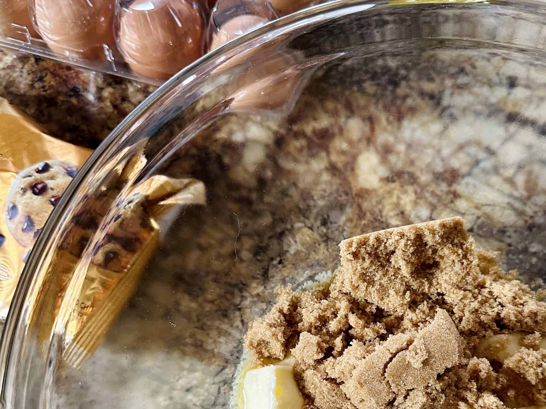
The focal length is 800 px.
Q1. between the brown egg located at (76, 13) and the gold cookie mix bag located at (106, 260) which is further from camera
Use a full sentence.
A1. Comparing how far the brown egg located at (76, 13) and the gold cookie mix bag located at (106, 260) are from the camera, the farther is the brown egg.

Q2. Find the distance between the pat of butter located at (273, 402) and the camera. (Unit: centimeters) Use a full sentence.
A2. As far as I can tell, the pat of butter located at (273, 402) is 33.5 cm from the camera.

